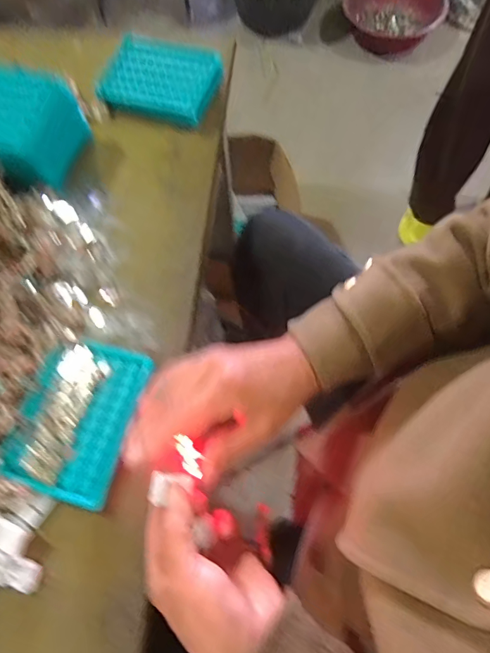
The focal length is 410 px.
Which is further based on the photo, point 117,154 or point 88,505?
point 117,154

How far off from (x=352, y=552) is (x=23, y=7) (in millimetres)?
2158

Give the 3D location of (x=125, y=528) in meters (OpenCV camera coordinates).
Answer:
(-0.099, 0.168, 0.343)

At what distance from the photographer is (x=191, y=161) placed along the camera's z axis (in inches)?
18.19

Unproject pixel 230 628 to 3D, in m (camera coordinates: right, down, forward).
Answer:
(-0.008, 0.177, 0.242)

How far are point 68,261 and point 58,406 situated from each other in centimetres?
15.1

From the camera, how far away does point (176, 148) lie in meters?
0.47

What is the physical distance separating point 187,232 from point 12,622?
0.36m

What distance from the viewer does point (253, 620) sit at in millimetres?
246

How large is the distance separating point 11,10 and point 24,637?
2088mm

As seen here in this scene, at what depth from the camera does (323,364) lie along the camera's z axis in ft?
1.06

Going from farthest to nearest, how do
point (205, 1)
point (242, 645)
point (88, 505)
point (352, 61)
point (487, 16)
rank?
point (205, 1) → point (352, 61) → point (487, 16) → point (88, 505) → point (242, 645)

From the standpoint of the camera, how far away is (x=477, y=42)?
2.471 feet

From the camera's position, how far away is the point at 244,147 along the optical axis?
41.28 inches

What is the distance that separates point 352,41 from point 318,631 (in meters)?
1.80

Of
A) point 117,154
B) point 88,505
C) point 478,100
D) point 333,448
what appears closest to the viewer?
point 88,505

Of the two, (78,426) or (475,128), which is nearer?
(78,426)

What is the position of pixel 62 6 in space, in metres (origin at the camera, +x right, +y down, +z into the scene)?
(-0.752, -1.320, 1.701)

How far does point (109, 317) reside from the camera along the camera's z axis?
40.0 centimetres

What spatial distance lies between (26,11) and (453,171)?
1725 mm

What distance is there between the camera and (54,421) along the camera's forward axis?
0.35 m

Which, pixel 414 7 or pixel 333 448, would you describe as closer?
pixel 333 448

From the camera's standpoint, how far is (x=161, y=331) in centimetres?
39.0
